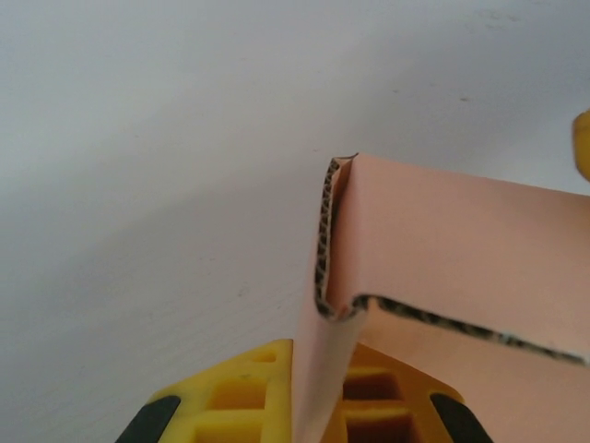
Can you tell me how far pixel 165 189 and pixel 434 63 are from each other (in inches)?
7.05

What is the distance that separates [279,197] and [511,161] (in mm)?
124

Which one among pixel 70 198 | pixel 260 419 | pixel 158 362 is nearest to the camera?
pixel 260 419

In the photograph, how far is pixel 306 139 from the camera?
18.3cm

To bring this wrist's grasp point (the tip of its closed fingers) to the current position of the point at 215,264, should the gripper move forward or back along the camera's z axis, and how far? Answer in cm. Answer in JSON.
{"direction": "forward", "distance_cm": 5.2}

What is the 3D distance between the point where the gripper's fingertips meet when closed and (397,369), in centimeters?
2.9

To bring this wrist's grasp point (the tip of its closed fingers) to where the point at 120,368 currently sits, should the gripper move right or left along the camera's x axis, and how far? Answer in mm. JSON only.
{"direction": "left", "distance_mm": 61}

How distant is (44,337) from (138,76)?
140 mm

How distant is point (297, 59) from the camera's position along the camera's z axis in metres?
0.215

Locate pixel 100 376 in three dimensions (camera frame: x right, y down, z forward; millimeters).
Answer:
(-65, 52, 122)

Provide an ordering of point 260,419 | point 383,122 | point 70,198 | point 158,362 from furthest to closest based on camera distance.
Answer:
point 383,122
point 70,198
point 158,362
point 260,419

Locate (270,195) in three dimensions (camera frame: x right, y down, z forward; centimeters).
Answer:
(-1.0, -1.2, 16.4)

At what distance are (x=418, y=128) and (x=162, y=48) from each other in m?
0.153

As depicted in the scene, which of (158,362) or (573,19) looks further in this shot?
(573,19)

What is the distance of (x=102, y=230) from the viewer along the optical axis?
0.149 meters

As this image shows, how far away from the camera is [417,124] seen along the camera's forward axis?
0.639 ft

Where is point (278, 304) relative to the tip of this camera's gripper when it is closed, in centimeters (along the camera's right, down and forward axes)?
(-0.7, -0.3, 4.6)

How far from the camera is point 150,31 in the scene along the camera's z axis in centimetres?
21.6

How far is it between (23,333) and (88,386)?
0.031 metres

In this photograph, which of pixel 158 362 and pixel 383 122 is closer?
pixel 158 362

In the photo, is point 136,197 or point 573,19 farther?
point 573,19

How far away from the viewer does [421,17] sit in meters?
0.247

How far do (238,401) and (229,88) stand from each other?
0.550 ft

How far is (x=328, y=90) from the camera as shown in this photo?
0.665ft

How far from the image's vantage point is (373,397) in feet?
0.234

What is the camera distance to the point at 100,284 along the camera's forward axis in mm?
137

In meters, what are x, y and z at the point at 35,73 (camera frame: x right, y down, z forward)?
(-0.137, -0.079, 0.191)
